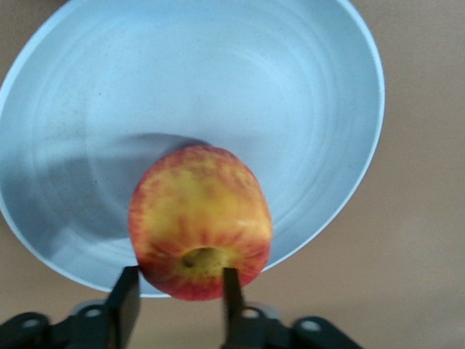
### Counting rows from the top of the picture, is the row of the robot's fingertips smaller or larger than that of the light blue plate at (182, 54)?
The row number is larger for the robot's fingertips.

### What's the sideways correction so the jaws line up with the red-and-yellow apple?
Best guess: 0.010 metres to the right.

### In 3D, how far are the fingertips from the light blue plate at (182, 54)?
0.116 metres away.

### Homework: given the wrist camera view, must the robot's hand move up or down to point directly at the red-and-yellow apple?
That's a move up.

